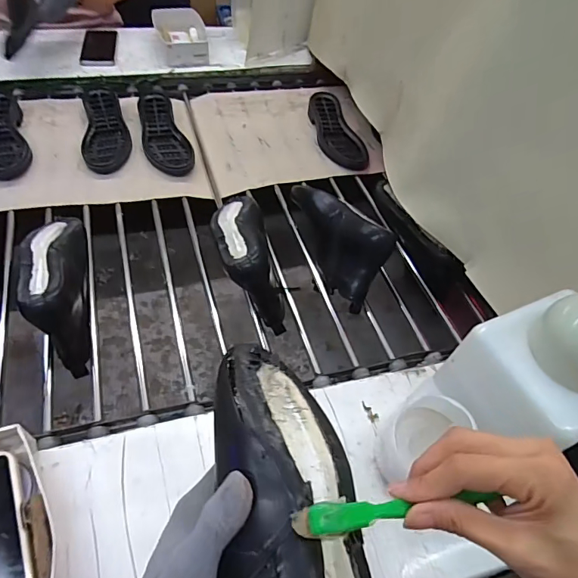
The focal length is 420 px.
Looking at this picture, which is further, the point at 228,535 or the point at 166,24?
the point at 166,24

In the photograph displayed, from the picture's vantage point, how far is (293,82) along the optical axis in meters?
1.104

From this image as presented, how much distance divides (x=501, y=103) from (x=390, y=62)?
28.9cm

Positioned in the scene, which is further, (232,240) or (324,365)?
(324,365)

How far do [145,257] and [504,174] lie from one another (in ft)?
2.348

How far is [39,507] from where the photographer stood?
1.286ft

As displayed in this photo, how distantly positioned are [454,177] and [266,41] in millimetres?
759

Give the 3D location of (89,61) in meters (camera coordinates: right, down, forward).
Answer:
(-0.484, -0.552, 1.032)

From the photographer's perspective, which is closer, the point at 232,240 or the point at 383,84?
the point at 232,240

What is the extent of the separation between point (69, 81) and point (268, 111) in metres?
0.471

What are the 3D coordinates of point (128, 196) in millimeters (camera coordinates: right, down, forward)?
(-296, -170, 782)

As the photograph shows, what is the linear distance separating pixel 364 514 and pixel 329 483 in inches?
1.37

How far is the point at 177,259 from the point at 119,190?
8.10 inches

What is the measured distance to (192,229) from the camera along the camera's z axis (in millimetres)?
763

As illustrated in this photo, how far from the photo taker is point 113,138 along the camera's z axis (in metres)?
0.865

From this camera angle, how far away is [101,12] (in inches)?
50.23

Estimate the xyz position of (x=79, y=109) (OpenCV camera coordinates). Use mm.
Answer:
(-454, -390, 923)

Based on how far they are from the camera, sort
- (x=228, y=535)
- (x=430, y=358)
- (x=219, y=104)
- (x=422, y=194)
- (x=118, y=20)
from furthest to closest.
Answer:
(x=118, y=20)
(x=219, y=104)
(x=422, y=194)
(x=430, y=358)
(x=228, y=535)

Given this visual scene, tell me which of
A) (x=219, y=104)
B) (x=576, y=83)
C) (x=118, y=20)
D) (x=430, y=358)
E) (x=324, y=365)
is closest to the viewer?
(x=576, y=83)

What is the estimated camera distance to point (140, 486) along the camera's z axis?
46.0 centimetres

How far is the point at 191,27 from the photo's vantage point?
1.105 metres

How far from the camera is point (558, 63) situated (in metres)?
0.482

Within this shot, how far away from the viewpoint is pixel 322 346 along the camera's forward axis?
818 mm
